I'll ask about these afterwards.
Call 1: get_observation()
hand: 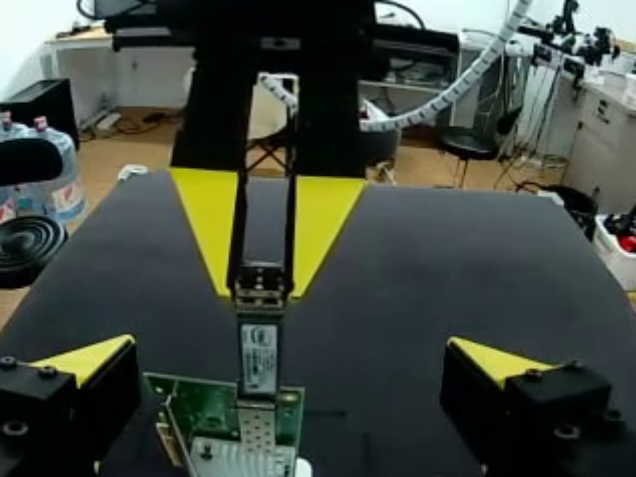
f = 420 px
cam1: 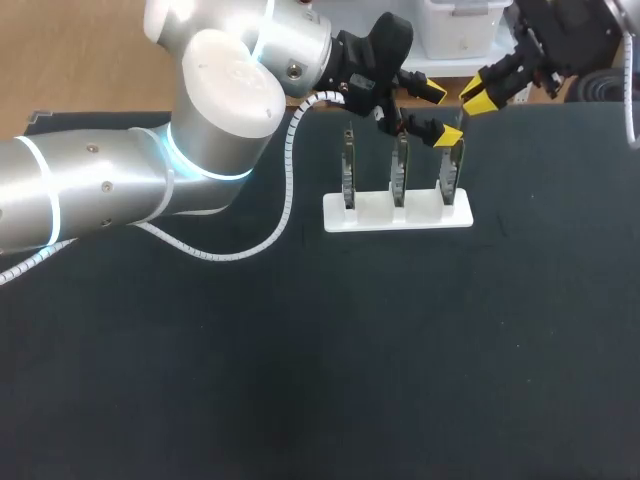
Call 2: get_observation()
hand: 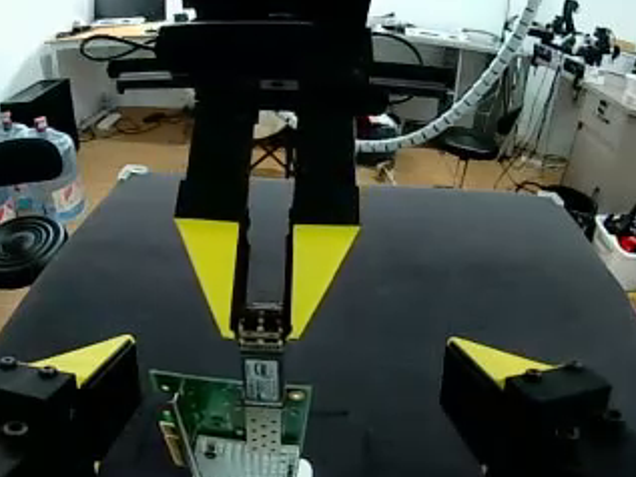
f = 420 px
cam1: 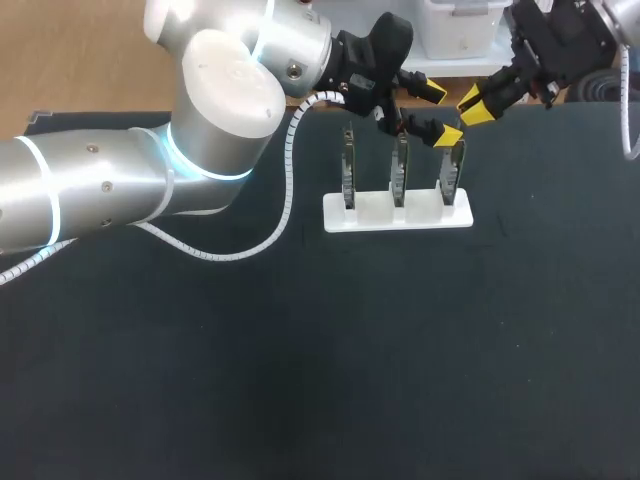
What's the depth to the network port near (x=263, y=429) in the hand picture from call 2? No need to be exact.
7 inches

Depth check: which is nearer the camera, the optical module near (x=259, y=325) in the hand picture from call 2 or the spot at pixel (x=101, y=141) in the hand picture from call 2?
the optical module near (x=259, y=325) in the hand picture from call 2

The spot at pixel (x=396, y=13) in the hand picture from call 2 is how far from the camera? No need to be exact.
99 inches

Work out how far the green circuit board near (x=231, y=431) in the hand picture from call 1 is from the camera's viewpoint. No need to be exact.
7 inches

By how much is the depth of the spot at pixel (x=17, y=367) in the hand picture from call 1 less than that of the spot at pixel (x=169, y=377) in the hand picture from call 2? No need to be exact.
4 inches

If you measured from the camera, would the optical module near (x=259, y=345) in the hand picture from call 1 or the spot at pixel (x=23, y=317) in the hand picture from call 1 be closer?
the optical module near (x=259, y=345) in the hand picture from call 1

